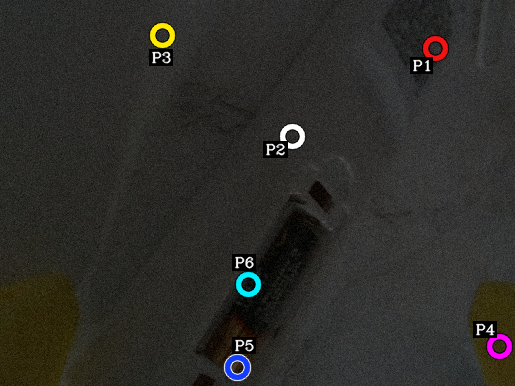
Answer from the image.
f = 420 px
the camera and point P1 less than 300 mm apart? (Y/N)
Y
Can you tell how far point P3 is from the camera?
About 100 mm
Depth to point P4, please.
About 84 mm
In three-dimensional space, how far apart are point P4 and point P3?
About 101 mm
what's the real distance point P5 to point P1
About 122 mm
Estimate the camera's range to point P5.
About 105 mm
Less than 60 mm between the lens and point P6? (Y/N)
N
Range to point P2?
About 109 mm
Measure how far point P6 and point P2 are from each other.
About 39 mm
